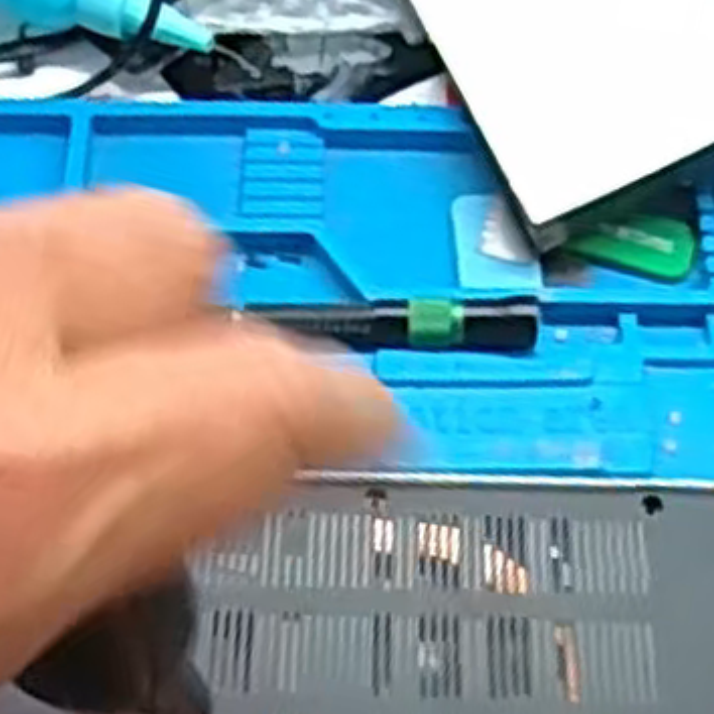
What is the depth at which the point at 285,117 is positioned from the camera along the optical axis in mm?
476

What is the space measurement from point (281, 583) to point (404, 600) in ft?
0.107

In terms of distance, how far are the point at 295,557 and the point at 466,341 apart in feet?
0.285

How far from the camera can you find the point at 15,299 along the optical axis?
14.6cm

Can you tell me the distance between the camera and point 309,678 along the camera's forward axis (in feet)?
1.178

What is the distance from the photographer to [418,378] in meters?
0.420

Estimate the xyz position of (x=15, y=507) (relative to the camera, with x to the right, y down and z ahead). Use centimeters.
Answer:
(-3.1, 1.4, 13.0)

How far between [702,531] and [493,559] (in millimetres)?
57

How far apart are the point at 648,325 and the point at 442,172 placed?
8.3cm

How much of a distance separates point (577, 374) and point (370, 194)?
0.093 meters

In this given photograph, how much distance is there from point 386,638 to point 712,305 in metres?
0.152

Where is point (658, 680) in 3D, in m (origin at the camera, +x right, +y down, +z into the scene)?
(0.077, 0.083, 0.357)

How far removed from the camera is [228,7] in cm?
49.2

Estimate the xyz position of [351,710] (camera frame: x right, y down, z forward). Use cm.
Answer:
(-0.1, 8.9, 35.4)

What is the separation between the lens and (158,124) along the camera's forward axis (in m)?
0.476

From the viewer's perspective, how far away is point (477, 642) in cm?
36.4

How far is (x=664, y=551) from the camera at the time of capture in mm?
376

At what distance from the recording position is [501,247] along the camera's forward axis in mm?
450
